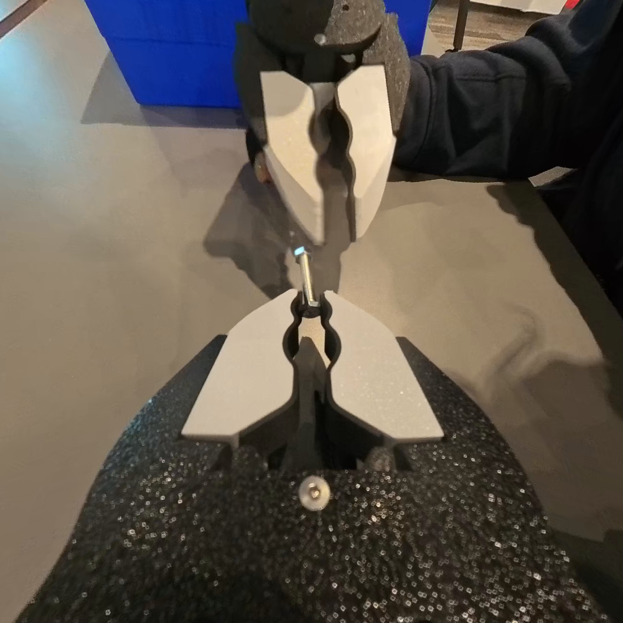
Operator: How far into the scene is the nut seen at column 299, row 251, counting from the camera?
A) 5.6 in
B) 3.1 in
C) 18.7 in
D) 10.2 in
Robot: A
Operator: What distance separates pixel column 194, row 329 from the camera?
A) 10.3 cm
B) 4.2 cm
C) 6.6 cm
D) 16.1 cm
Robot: D
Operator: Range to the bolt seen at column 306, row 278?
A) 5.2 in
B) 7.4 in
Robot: A
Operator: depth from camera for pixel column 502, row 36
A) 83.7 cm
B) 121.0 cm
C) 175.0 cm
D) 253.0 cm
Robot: D
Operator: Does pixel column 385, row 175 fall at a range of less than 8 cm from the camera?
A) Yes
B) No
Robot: B
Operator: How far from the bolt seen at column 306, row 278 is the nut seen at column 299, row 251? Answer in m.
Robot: 0.019 m
